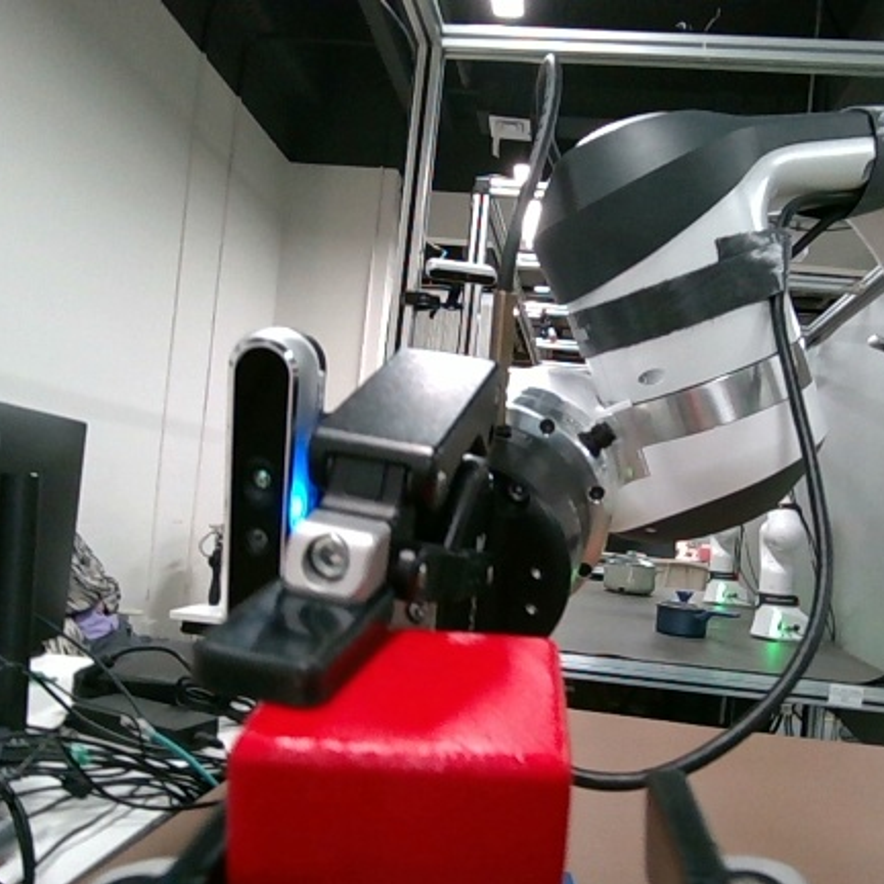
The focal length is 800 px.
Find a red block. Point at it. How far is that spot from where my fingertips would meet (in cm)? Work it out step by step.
Where the fingertips would meet: at (462, 800), depth ≈ 16.4 cm
Red block: at (398, 813), depth ≈ 11.5 cm
Forward = object depth - fingertip depth = 11.5 - 16.4 = -4.9 cm
Right of the fingertips ≈ -0.6 cm
Down from the fingertips ≈ -1.7 cm
Straight-line distance = √(forward² + right² + down²) = √((-4.9)² + (-0.6)² + (-1.7)²) = 5.2 cm
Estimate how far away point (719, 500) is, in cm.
35.1
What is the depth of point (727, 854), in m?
0.832
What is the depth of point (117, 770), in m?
0.854
